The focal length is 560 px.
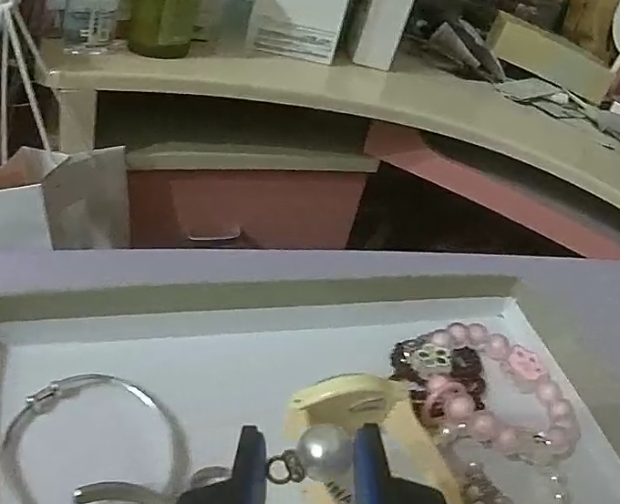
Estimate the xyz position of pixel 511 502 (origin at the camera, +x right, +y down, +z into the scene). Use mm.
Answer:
(86, 105, 209)

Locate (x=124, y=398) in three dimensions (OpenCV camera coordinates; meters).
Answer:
(-0.075, 0.058, 0.211)

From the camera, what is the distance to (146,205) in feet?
2.02

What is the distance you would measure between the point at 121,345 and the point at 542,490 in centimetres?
19.6

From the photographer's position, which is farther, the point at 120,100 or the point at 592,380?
the point at 120,100

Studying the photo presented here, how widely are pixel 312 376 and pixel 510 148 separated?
47.4cm

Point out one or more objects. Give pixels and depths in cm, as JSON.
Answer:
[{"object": "pearl", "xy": [323, 453], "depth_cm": 12.1}]

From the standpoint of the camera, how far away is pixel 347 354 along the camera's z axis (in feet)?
0.85

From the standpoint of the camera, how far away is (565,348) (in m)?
0.27

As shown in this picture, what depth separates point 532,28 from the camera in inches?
31.53

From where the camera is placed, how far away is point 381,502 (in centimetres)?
8.7

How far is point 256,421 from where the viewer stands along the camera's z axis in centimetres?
21.8

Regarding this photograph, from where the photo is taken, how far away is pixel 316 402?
19.2cm

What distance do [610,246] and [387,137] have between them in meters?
0.30

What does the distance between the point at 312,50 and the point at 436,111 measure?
16.5cm

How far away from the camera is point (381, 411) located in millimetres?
208

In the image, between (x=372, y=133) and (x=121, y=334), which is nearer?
(x=121, y=334)
